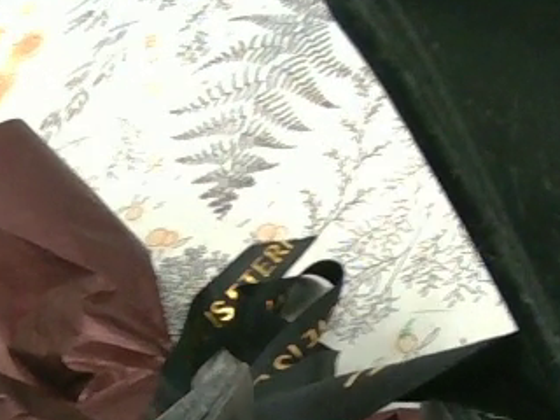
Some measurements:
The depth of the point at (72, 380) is 283 millimetres.
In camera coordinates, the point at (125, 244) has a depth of 318 millimetres.
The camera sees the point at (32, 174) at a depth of 337 millimetres.
